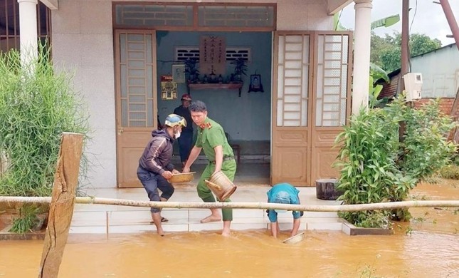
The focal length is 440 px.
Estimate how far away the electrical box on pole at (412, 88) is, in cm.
571.3
